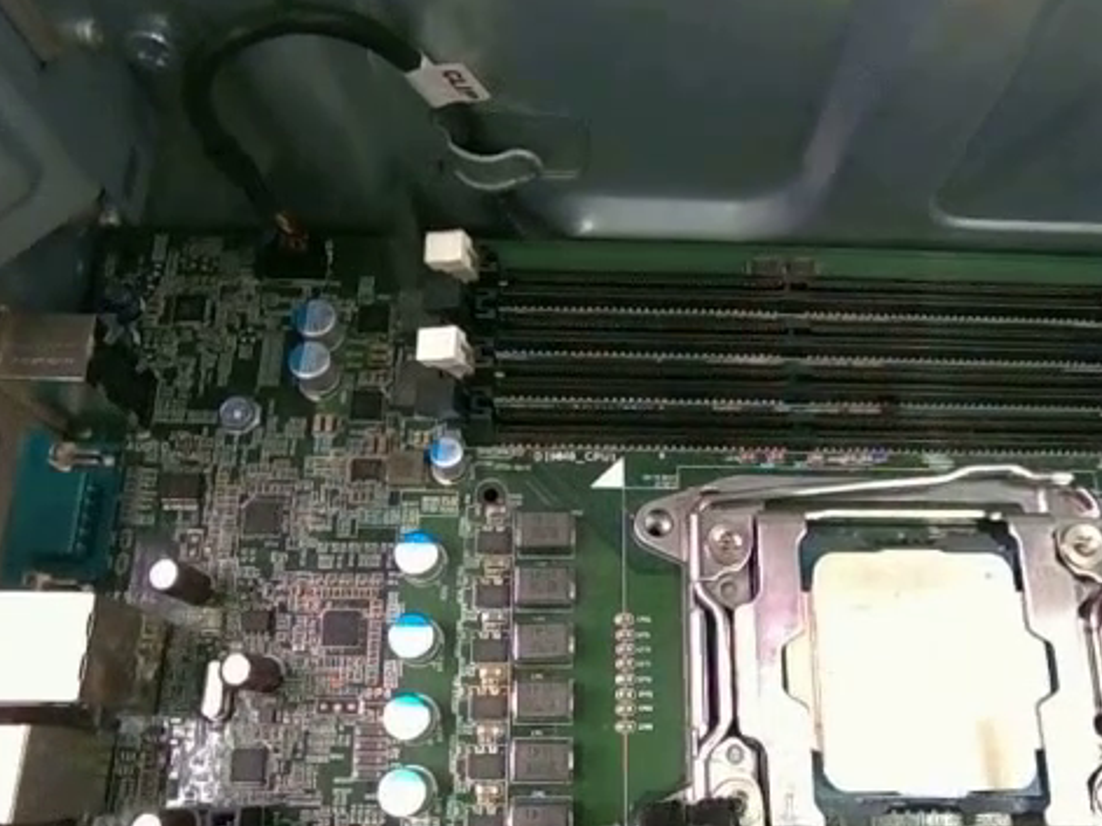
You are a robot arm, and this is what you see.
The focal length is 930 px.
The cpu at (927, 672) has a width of 4.8 cm.
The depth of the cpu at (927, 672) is 16.9 cm.
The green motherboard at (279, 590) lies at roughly 17.4 cm from the camera.
